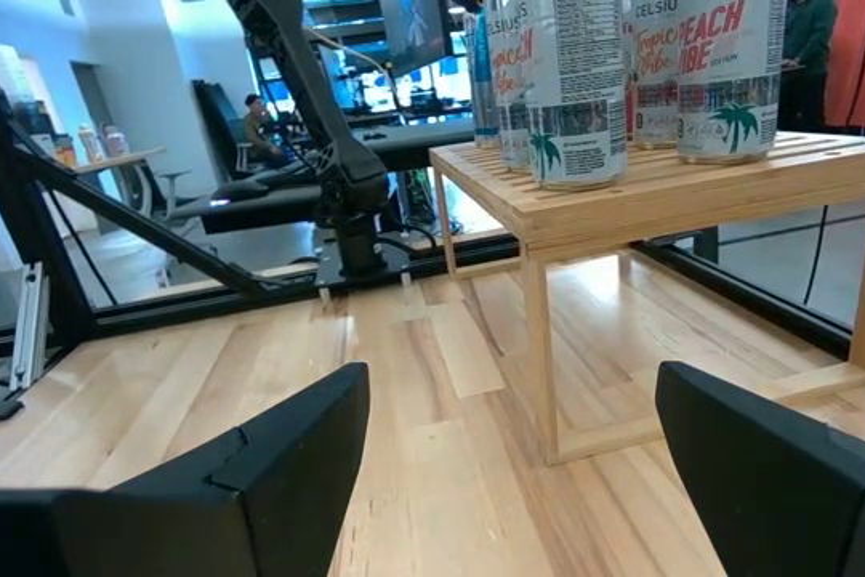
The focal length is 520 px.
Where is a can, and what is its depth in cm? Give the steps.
Pixel: (732, 29)
Edges: (680, 80), (779, 82)
Span in pixels = sqrt((779 - 680)**2 + (82 - 80)**2) = 99 px
True span ~ 5.5 cm
Distance = focal length * true span / span in pixels = 520 * 5.5 / 99 = 28.9 cm
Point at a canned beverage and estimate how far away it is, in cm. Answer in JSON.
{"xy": [514, 153], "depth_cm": 37.2}
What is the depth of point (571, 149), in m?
0.29
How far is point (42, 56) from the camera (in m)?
3.63
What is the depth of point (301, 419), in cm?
7.7
